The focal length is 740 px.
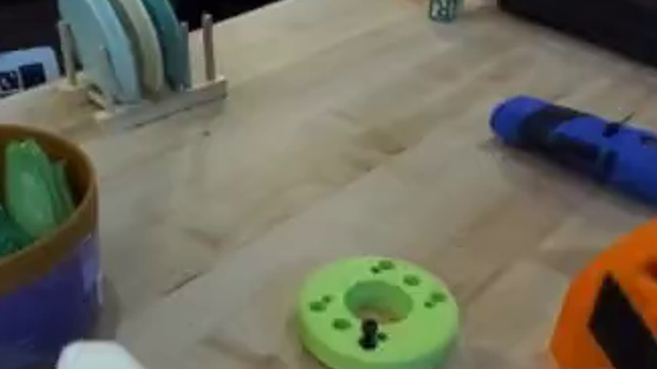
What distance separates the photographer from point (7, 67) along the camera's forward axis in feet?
4.933

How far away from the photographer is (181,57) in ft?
2.026

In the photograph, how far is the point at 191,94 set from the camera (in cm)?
64.4

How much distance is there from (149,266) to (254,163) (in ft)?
0.478

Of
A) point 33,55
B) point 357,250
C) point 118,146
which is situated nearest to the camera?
point 357,250

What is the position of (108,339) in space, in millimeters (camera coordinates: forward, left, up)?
(399, 123, -87)

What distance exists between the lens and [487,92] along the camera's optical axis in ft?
2.305

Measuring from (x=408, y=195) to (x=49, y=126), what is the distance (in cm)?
30.2

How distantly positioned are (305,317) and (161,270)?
11.0 cm

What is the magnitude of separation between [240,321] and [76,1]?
31.3cm

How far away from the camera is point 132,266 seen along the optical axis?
45.7cm

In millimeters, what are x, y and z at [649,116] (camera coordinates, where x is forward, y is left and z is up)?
(678, -276, 57)

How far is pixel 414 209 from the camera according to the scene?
53.1 centimetres

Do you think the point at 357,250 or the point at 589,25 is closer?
the point at 357,250

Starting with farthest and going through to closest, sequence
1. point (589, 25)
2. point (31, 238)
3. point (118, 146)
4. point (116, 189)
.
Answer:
1. point (589, 25)
2. point (118, 146)
3. point (116, 189)
4. point (31, 238)

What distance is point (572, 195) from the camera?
1.833 ft

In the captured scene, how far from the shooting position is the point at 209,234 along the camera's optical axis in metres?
0.490

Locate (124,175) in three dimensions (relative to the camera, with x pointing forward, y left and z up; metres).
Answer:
(0.549, 0.154, 0.007)

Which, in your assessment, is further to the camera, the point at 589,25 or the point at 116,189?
the point at 589,25

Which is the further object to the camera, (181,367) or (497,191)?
(497,191)

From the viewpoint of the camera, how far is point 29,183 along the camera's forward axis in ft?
1.185

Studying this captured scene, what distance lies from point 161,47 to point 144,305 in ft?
0.834

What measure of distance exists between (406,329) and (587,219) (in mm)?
201
